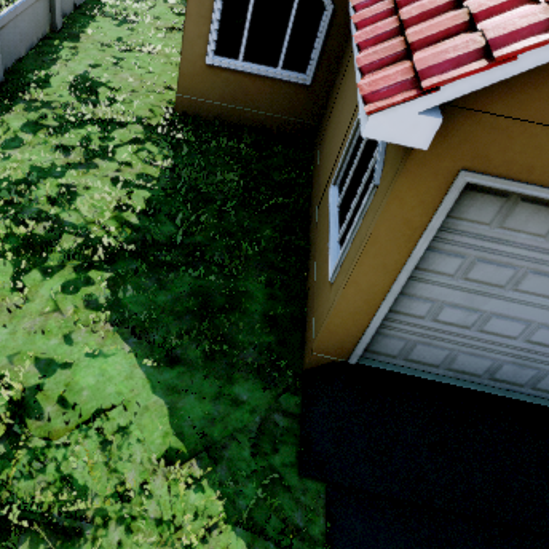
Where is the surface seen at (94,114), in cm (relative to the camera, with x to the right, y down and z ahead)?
(-354, -311, 989)

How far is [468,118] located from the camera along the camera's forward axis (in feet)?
14.2

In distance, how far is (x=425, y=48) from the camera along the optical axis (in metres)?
4.34

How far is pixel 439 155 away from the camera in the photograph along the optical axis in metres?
4.54

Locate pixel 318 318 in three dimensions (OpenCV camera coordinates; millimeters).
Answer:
(491, 559, 6374)

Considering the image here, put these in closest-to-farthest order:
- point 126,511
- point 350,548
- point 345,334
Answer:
point 126,511 → point 350,548 → point 345,334

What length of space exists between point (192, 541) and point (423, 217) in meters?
3.66

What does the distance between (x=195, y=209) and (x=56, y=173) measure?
244 cm

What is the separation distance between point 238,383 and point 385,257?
222 cm

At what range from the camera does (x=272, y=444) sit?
18.3 feet

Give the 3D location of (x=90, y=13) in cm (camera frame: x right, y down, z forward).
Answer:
(-497, -689, 1373)

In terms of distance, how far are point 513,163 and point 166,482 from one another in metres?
4.18

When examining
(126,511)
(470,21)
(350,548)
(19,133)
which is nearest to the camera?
(470,21)

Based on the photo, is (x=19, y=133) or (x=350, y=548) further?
(x=19, y=133)

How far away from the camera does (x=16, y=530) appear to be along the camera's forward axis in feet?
13.6

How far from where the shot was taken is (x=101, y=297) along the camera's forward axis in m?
6.48

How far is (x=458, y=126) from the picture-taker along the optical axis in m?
4.38

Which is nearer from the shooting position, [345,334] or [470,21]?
[470,21]

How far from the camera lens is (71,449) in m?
4.87

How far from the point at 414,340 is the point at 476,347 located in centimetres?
65

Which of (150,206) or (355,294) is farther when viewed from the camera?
(150,206)

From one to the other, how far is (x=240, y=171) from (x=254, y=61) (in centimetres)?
216

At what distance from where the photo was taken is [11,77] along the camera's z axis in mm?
10353
